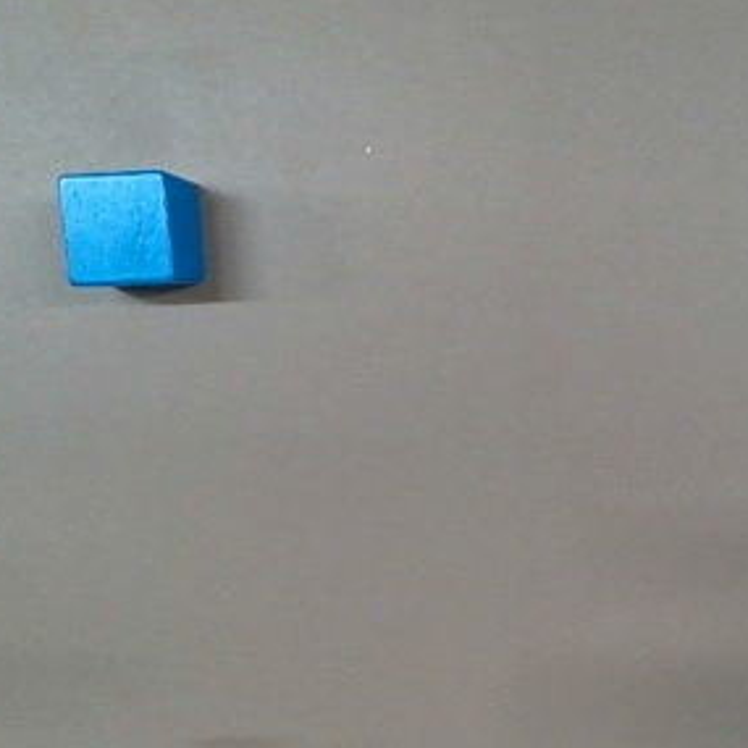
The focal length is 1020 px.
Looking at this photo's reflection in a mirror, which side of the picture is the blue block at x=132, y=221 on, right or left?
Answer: right
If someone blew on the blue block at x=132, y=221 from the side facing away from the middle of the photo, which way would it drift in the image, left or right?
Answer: right
